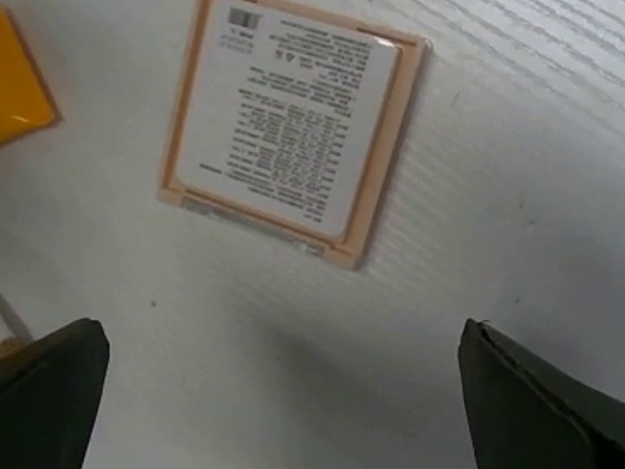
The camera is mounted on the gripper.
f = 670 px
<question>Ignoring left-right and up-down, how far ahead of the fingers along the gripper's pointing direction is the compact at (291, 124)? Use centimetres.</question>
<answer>7.5</answer>
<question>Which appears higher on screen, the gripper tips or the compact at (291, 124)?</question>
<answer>the compact at (291, 124)</answer>
